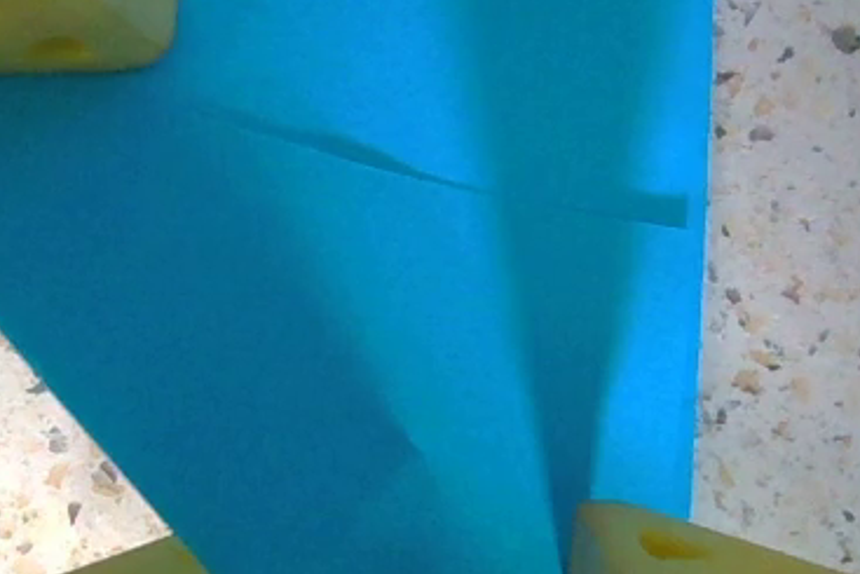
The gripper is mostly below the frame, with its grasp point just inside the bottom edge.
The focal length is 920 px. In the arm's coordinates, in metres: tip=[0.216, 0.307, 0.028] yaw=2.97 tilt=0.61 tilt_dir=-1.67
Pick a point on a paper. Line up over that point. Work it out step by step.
Paper: pixel (352, 268)
Spot straight below the gripper: (439, 549)
Offset right in the image: about -0.008 m
Offset up in the image: about 0.028 m
Image right, in the arm's axes = (cos(yaw), sin(yaw)) = (cos(2.97), sin(2.97)) = (-0.985, 0.171)
Image up, in the arm's axes = (-sin(yaw), cos(yaw)) = (-0.171, -0.985)
Move = offset right * image right + offset up * image up = -0.008 * (-0.985, 0.171) + 0.028 * (-0.171, -0.985) = (0.003, -0.029) m
Goal = tip + move = (0.216, 0.307) + (0.003, -0.029) = (0.219, 0.278) m
Distance to move = sqrt(0.003^2 + (-0.029)^2) = 0.029 m
Lined up before the move (within 0.02 m)? 0.029 >= 0.02, so no
